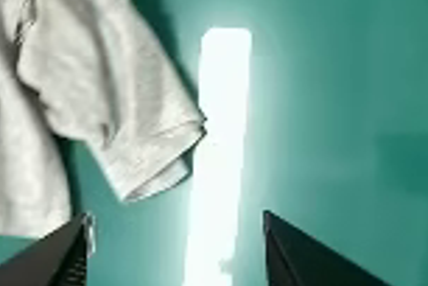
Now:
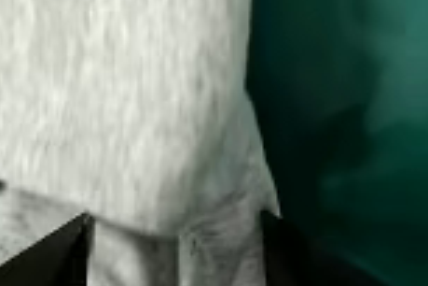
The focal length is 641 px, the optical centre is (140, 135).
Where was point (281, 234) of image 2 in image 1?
on the gripper
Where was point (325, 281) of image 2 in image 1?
on the gripper
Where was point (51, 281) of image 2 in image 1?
on the gripper
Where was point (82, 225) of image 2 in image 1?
on the gripper
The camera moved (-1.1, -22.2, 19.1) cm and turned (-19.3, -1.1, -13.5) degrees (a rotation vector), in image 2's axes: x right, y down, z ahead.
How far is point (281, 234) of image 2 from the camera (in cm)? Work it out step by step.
Match in image 1: it moves with the camera, so can't triangulate
Estimated depth ~ 15.4 cm
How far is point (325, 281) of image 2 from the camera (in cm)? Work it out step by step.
Match in image 1: it moves with the camera, so can't triangulate
Estimated depth ~ 12.9 cm
